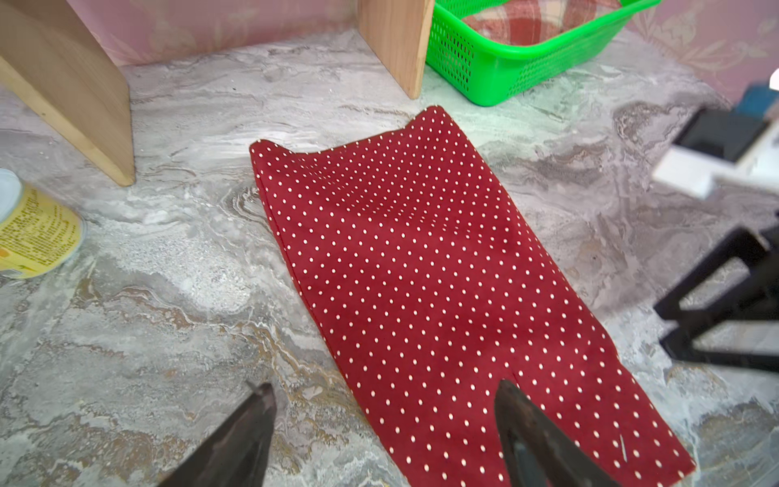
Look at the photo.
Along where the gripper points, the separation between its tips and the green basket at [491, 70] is 34.8 cm.
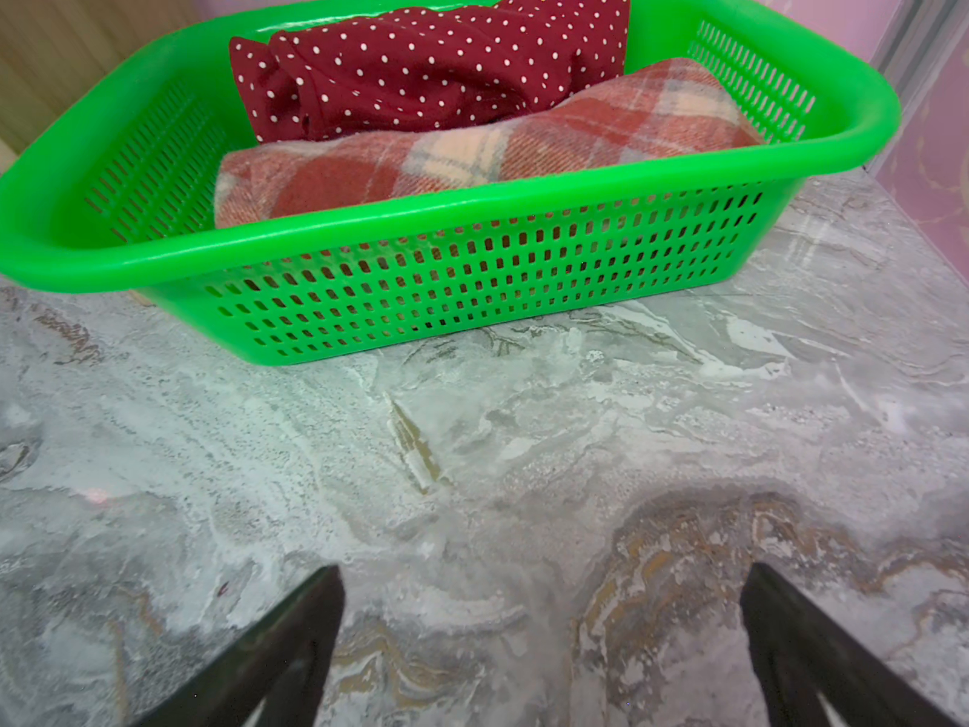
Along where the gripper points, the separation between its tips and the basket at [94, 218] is 12.0 cm.
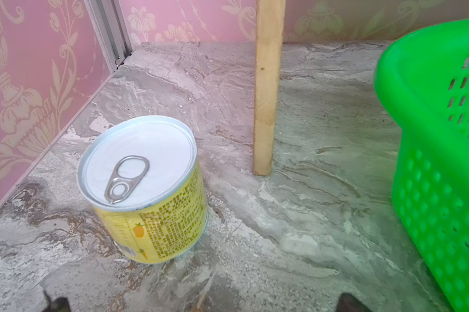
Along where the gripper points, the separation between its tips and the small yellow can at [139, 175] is 7.3 cm.
